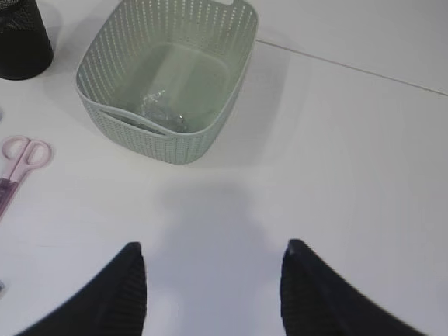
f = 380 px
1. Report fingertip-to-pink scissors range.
36.5 centimeters
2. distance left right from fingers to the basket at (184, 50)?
2.9 centimeters left
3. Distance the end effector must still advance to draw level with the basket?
44.4 centimeters
